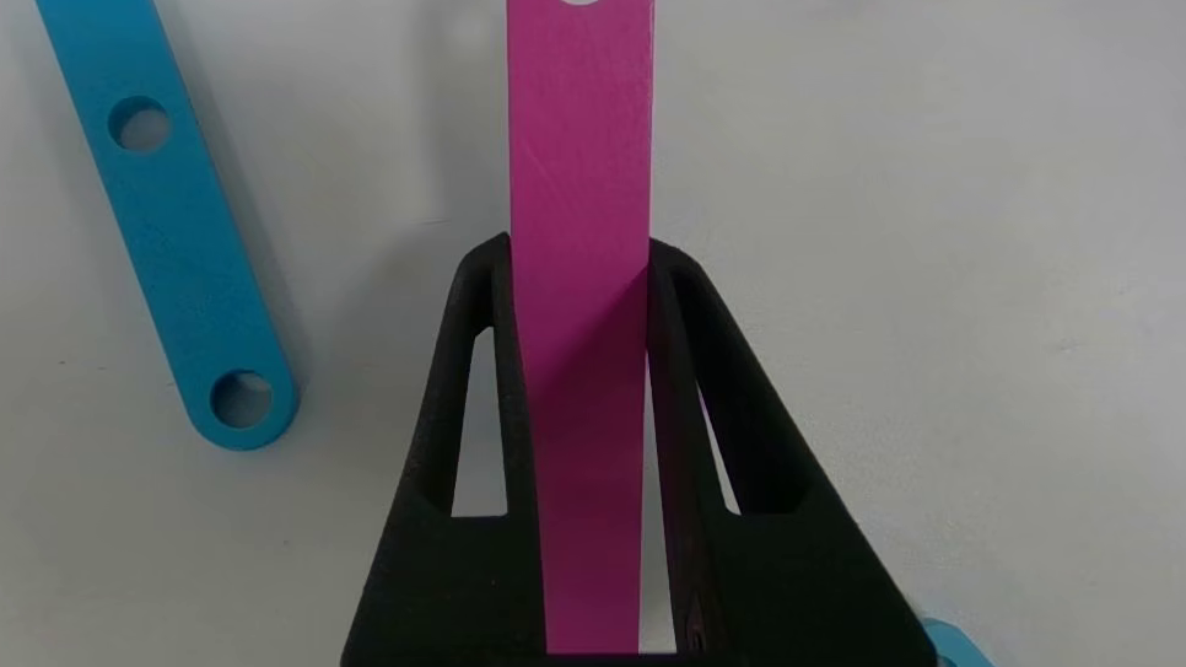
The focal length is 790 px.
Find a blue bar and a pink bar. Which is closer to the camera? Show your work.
Blue bar: at (149, 146), depth ≈ 14.3 cm
Pink bar: at (580, 168), depth ≈ 10.9 cm
Depths: 10.9 < 14.3
Answer: pink bar
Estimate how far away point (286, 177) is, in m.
0.15
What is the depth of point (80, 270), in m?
0.14
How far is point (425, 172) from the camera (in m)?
0.15
